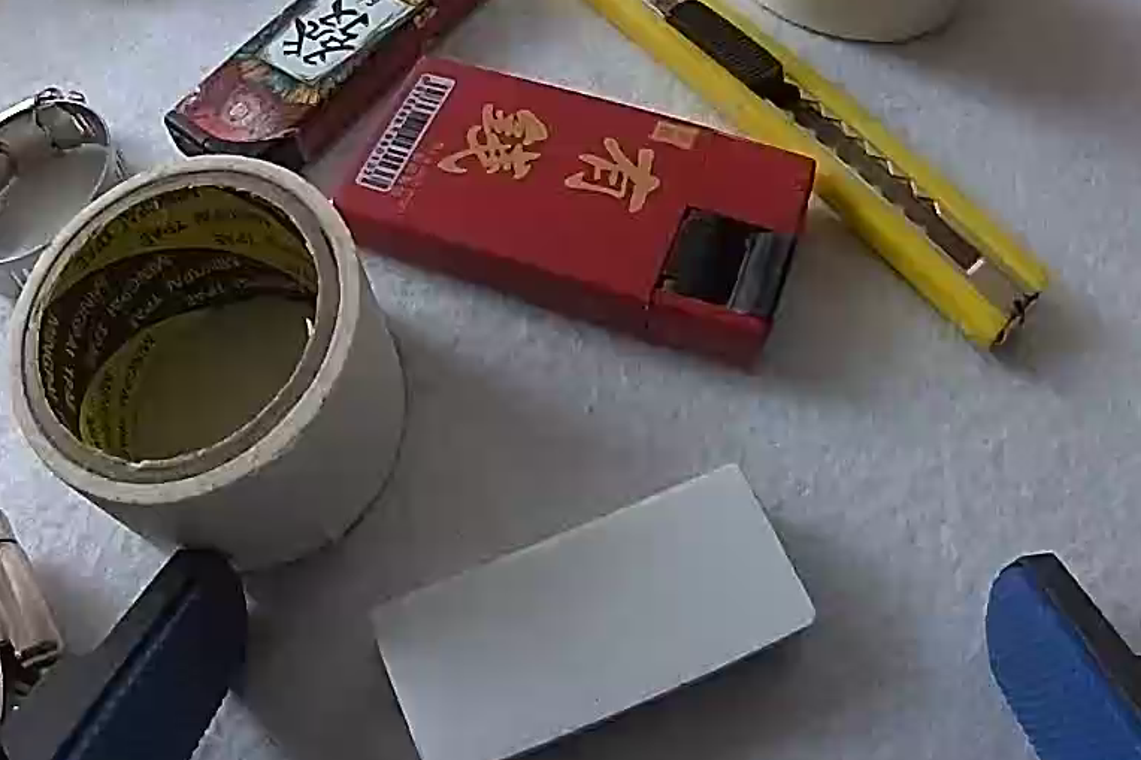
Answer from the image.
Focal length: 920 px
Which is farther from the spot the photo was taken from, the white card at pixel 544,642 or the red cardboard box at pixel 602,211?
The red cardboard box.
